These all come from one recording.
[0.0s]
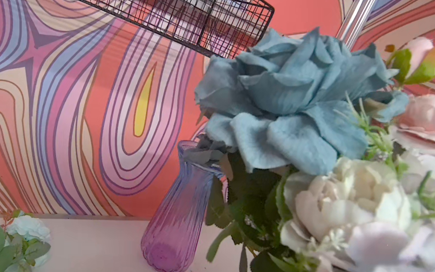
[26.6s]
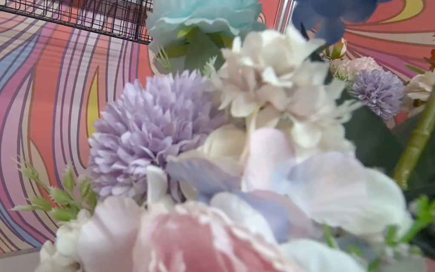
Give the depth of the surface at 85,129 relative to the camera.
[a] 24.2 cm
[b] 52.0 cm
b
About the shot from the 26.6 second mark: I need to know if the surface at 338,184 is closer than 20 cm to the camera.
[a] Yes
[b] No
a
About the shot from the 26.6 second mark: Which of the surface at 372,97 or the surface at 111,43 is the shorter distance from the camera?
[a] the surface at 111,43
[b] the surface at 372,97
b
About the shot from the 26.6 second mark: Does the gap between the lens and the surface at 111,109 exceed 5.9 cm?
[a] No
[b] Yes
b
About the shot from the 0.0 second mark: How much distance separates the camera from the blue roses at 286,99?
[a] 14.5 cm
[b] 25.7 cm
a
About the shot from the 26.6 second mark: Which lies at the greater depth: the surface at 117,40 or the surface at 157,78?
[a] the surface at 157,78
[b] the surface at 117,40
b
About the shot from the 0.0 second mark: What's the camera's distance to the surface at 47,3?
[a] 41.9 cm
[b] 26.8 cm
a
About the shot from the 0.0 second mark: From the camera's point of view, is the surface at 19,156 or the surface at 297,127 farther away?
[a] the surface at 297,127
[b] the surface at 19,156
b
